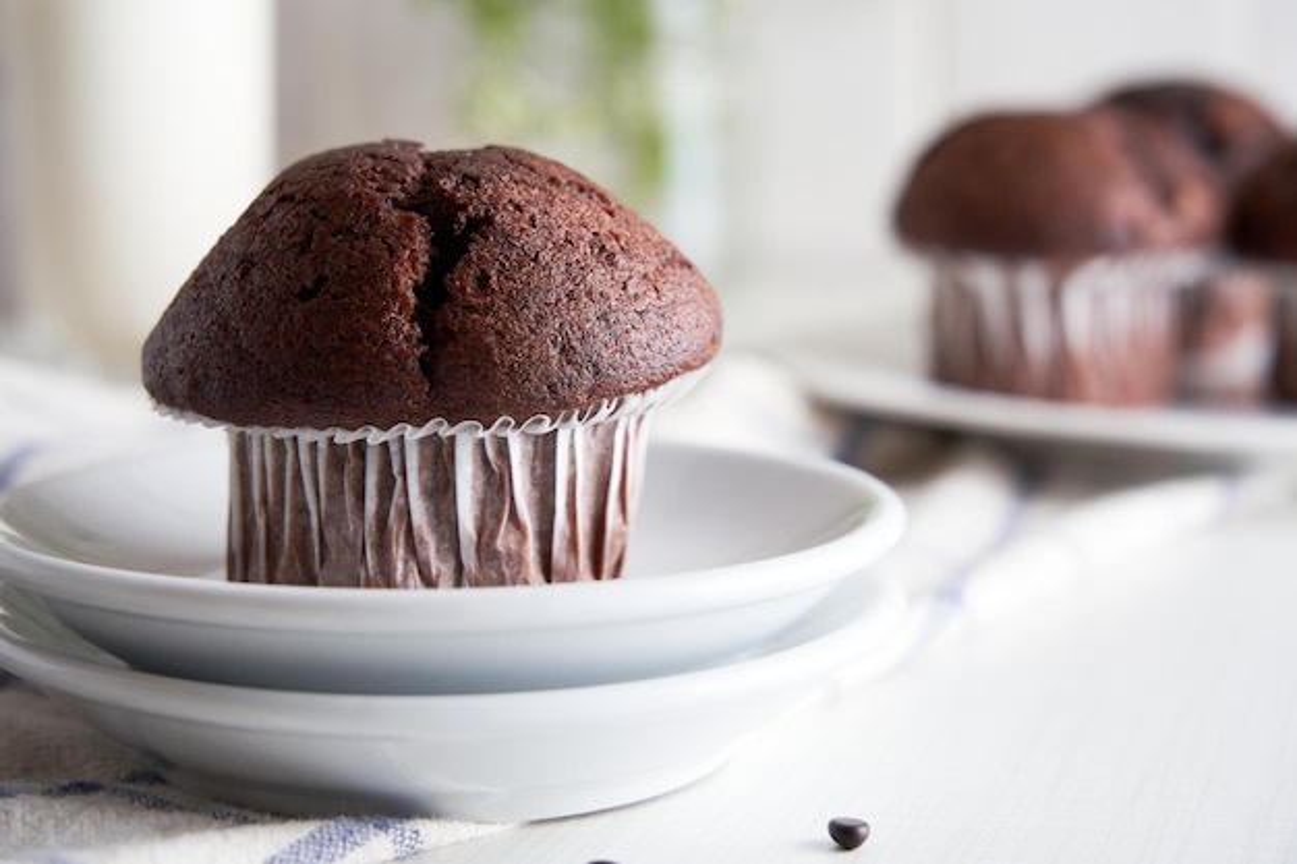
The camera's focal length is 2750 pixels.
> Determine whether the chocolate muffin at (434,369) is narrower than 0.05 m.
No.
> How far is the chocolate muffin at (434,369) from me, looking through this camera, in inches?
14.1 in.
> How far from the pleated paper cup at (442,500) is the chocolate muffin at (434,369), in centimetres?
2.5 cm.
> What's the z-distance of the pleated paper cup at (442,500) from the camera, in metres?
0.376 m.
